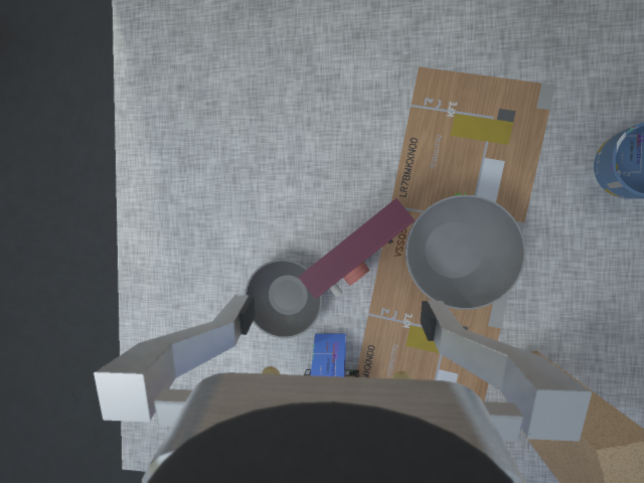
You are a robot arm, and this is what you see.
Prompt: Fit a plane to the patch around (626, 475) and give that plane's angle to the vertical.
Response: 90 degrees.

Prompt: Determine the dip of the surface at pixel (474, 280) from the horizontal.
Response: 45 degrees.

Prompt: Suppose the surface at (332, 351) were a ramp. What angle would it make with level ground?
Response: 50 degrees.

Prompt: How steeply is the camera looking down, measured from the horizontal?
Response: 82 degrees.

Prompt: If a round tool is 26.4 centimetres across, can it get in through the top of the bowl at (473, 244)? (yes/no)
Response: No.

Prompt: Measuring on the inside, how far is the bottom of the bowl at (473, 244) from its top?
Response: 6.3 centimetres.

